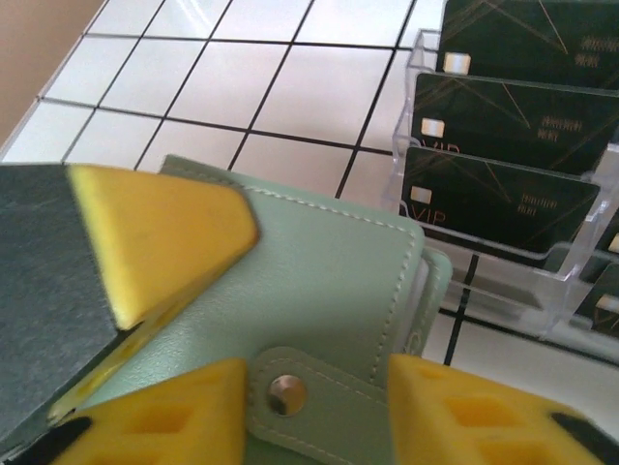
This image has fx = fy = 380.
sensor-to-point at x=376, y=273 distance (cm) = 9
foreground pick, the point at x=98, y=337 vs the point at x=496, y=114 = point at x=98, y=337
distance from the point at x=98, y=337 to the point at x=409, y=398 (cm) = 6
depth at the point at x=109, y=303 (cm) = 7
closer to viewer the point at x=38, y=181 vs the point at x=470, y=86 = point at x=38, y=181
estimated depth of the point at x=409, y=398 (cm) = 7
